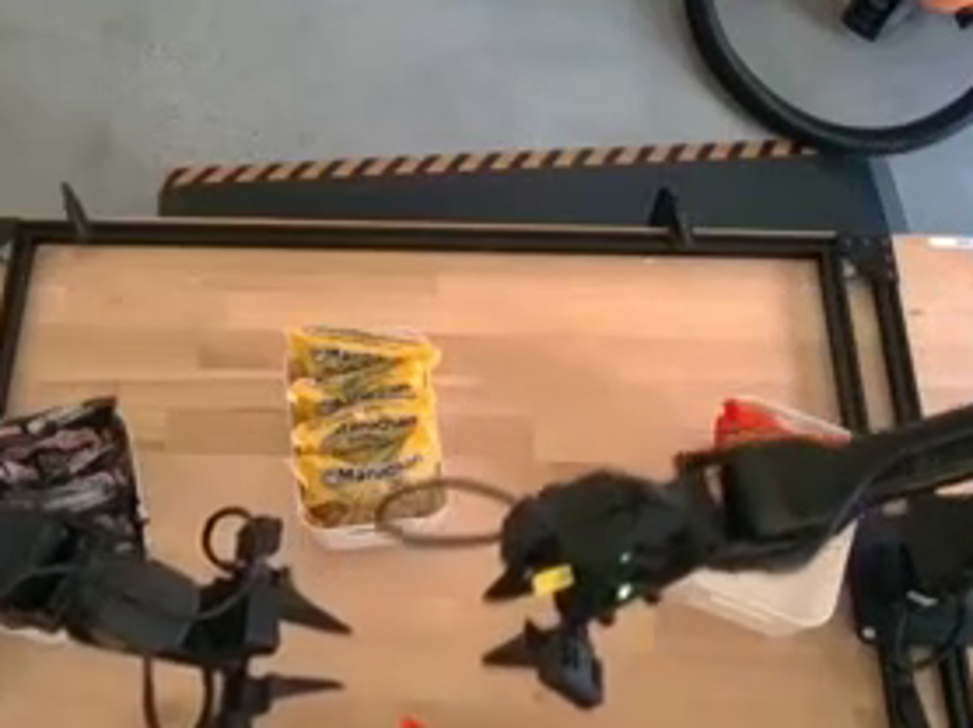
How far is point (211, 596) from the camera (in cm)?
79.9
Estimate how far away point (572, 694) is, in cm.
76.8
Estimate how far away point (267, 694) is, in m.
0.809
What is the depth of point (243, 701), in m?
0.802
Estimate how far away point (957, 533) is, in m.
0.893
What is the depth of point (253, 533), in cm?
84.9
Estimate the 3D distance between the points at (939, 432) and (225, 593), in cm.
48.2
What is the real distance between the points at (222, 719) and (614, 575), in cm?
29.6
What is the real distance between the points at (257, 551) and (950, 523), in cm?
55.5
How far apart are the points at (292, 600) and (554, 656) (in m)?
0.207
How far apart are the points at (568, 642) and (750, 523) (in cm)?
15.0
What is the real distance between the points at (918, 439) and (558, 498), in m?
0.270
